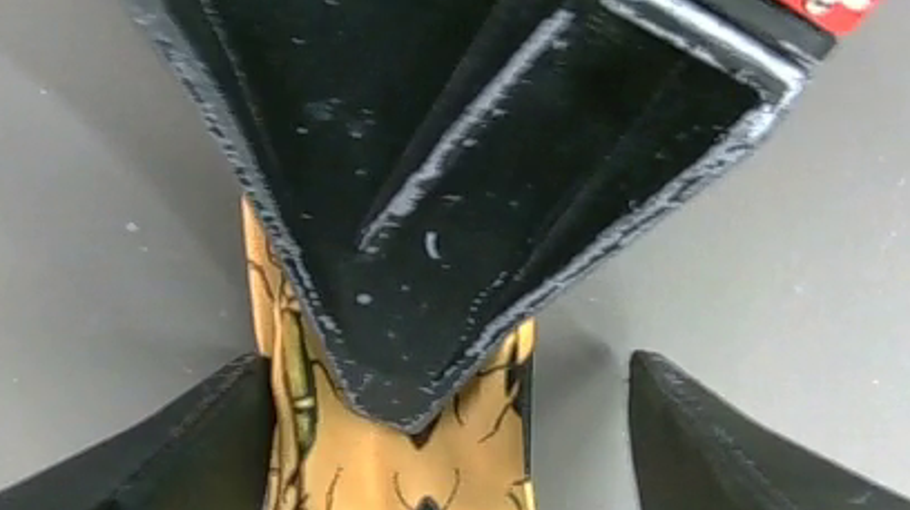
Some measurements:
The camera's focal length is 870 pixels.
(1) Does the golden-yellow beetle-printed fabric necktie at pixel (x=371, y=497) appear on the left or right relative to the tool tip?
Solution: left
(2) How far away does the golden-yellow beetle-printed fabric necktie at pixel (x=371, y=497) sit from the point where this was shot in inches? Digits only.
Solution: 5.7
